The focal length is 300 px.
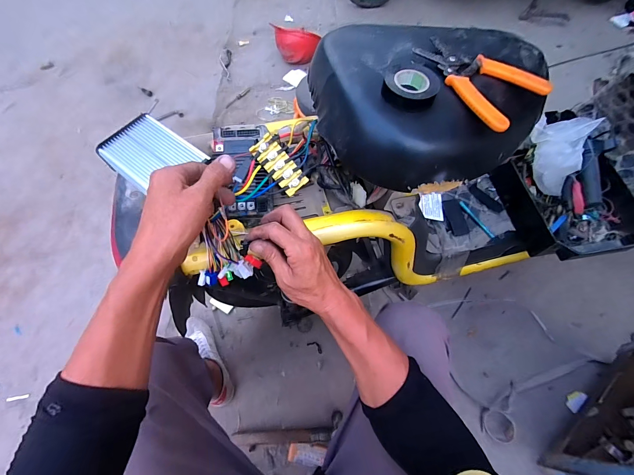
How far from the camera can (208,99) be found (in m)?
1.412

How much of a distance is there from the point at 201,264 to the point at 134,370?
0.162 m

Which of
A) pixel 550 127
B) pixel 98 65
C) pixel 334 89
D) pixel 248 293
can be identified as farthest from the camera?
pixel 98 65

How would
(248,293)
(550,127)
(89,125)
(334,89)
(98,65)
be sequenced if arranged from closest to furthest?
1. (334,89)
2. (550,127)
3. (248,293)
4. (89,125)
5. (98,65)

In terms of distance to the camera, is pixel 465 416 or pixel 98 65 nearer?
pixel 465 416

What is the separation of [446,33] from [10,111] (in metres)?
1.882

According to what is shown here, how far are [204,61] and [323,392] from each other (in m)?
1.601

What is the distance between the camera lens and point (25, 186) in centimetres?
119.5

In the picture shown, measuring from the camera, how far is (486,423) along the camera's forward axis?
2.569 feet

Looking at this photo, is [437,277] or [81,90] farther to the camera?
[81,90]

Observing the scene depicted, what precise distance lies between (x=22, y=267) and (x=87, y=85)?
0.953 m

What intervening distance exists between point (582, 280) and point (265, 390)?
1.013 metres

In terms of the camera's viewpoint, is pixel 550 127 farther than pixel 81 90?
No

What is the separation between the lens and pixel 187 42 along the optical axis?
1613mm

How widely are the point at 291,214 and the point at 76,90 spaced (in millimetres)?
1682

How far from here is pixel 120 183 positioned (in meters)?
0.467

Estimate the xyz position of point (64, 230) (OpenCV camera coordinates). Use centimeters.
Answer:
(-91.9, -2.6, 110.5)

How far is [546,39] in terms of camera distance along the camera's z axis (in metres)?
1.374

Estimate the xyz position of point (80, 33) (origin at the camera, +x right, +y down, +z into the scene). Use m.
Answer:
(-1.298, -1.120, 1.665)

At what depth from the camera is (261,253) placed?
1.250 ft

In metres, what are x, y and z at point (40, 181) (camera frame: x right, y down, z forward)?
(-1.092, -0.221, 1.201)

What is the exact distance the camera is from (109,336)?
0.273 meters

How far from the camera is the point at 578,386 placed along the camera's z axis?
0.801 metres
